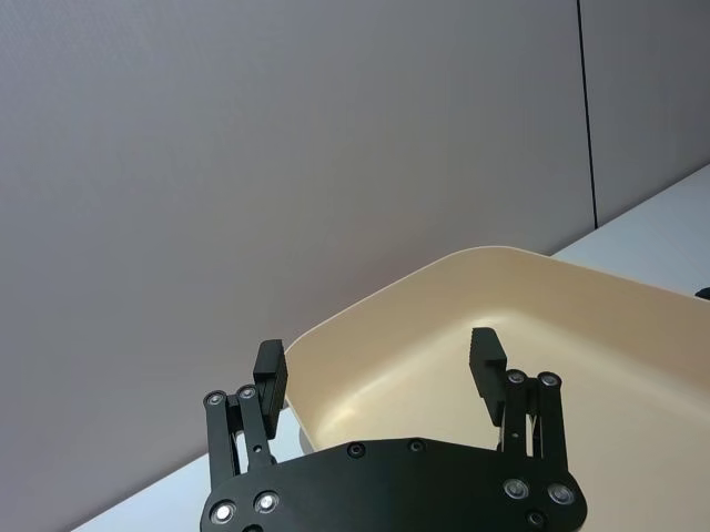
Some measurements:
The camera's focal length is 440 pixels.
1. Estimate the real-world distance between the surface at (251,350) and the surface at (653,207). I need it in centimetres.
53.6 cm.
2. Is the surface at (629,430) more than 60 cm from where the picture was taken?
No.
3. Looking at this photo, what's the depth of the surface at (251,350), in centimetres?
38.3 cm.
4. Determine the additional camera distance of the surface at (653,207) over the surface at (185,181). I need it in centimetres.
24.2 cm.
